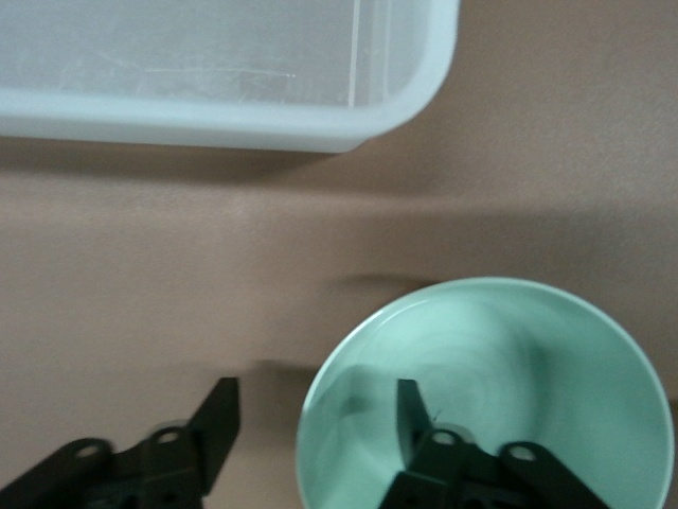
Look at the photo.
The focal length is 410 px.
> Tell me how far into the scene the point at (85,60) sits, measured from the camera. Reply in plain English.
The camera is 15.7 cm from the point at (85,60).
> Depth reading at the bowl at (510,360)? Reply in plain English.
17.1 cm, roughly.
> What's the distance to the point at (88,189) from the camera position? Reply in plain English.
The depth is 16.3 cm.
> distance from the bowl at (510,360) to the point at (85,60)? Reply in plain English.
Best guess: 20.7 cm.
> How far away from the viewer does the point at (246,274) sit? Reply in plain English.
It's roughly 16.8 cm from the lens.
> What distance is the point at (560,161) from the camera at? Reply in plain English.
Approximately 16.0 cm.
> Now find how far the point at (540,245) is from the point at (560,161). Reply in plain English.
It's about 3.4 cm.
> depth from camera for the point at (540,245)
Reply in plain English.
Maybe 16.4 cm.
